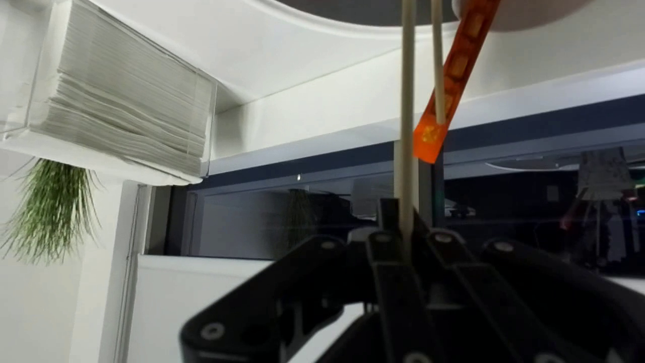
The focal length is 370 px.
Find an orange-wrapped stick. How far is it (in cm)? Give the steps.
Pixel: (455, 72)
Edge pixels: (444, 73), (467, 82)
Apparent size = √((467 − 444)² + (82 − 73)²) = 25 px
Real size ≈ 1.7 cm
Distance from the camera = focal length × real size ÷ apparent size = 370 × 1.7 ÷ 25 = 25.2 cm
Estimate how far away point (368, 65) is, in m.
0.569
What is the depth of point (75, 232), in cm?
80.6
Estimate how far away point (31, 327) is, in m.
1.107
